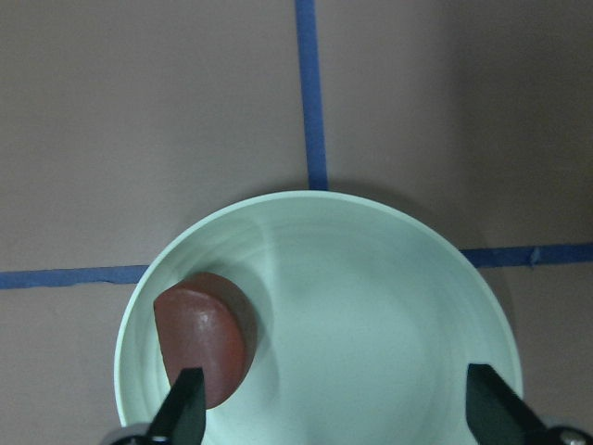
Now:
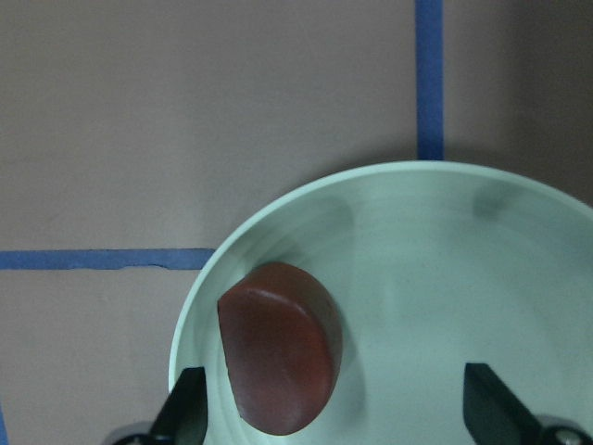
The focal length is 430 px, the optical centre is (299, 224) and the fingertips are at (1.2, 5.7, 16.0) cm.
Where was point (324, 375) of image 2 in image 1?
[240, 355]
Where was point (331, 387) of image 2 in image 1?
[246, 366]
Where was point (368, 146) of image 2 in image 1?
[271, 179]
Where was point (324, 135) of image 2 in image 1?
[238, 172]
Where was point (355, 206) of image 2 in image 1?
[262, 225]
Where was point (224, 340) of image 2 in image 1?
[160, 334]
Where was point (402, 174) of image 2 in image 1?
[296, 200]
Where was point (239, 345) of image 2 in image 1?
[172, 336]
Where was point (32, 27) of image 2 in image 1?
out of view
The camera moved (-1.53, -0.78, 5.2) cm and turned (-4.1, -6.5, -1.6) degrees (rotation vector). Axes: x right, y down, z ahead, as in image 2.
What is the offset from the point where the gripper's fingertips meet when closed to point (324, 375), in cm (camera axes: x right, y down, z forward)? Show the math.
Match in image 1: (240, 355)
Lens distortion: small
Without the rotation = (240, 355) rotated by (4.1, 6.5, 1.6) degrees = (287, 320)
Shift in y = 320 - 375 = -55 px
Pixels from centre = 320 - 224 = 96 px
Depth = (focal length * move down - pixels from centre * move ahead) / shift = (430 * (-0.78) - 96 * 5.2) / (-55) = (-335.4 - 499.2) / (-55) = -834.6 / (-55) = 15.2 cm
Right of the camera = (x - centre x) * depth / focal length = (324 - 299) * 15.2 / 430 = 0.9 cm
Down from the camera = (y - centre y) * depth / focal length = (375 - 224) * 15.2 / 430 = 5.3 cm
From the fingertips = (right, down, depth) - fingertips = (0.9, 5.3, 15.2) - (1.2, 5.7, 16.0) = (-0.3, -0.4, -0.8) cm
Between the fingers? yes
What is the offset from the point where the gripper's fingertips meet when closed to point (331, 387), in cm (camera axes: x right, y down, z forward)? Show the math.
Match in image 1: (246, 366)
Lens distortion: small
Without the rotation = (246, 366) rotated by (4.1, 6.5, 1.6) degrees = (292, 331)
Shift in y = 331 - 387 = -56 px
Pixels from centre = 331 - 224 = 107 px
Depth = (focal length * move down - pixels from centre * move ahead) / shift = (430 * (-0.78) - 107 * 5.2) / (-56) = (-335.4 - 556.4) / (-56) = -891.8 / (-56) = 15.9 cm
Right of the camera = (x - centre x) * depth / focal length = (331 - 299) * 15.9 / 430 = 1.2 cm
Down from the camera = (y - centre y) * depth / focal length = (387 - 224) * 15.9 / 430 = 6.0 cm
From the fingertips = (right, down, depth) - fingertips = (1.2, 6.0, 15.9) - (1.2, 5.7, 16.0) = (0.0, 0.3, -0.1) cm
Between the fingers? yes
